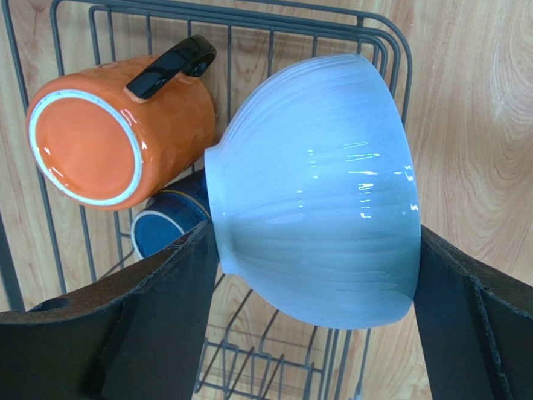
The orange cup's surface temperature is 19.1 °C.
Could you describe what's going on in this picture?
Dark gripper fingers are on either side of a glossy pale bowl above a wire rack. An orange cup with a black handle and a smaller dark blue cup sit in the rack. The rack rests on a light surface with a grain pattern.
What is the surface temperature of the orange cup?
19.1 °C
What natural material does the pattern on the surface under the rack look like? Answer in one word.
Wood
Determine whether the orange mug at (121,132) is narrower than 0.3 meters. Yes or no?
yes
